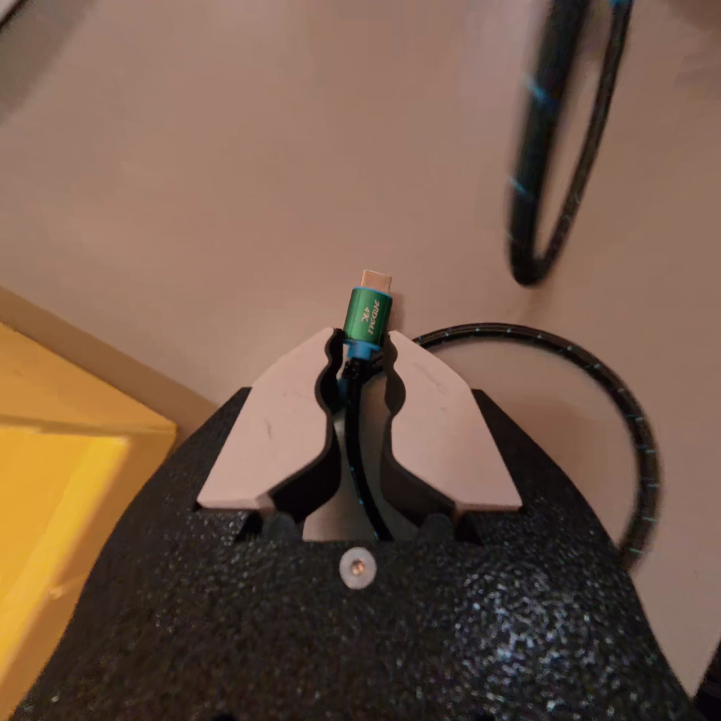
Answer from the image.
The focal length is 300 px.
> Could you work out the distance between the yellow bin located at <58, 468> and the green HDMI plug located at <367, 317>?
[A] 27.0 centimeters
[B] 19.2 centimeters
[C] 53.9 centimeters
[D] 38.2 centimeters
B
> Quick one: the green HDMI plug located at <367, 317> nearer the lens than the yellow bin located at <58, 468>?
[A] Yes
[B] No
A
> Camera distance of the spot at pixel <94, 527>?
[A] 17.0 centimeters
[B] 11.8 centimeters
B
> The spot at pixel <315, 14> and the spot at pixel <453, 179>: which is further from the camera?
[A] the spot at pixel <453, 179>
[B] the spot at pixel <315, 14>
B
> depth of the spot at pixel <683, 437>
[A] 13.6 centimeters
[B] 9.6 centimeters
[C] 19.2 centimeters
A
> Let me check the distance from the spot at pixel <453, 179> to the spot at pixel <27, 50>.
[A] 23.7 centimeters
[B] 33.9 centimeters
B
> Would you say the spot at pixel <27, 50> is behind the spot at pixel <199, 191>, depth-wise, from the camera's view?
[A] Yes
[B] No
A
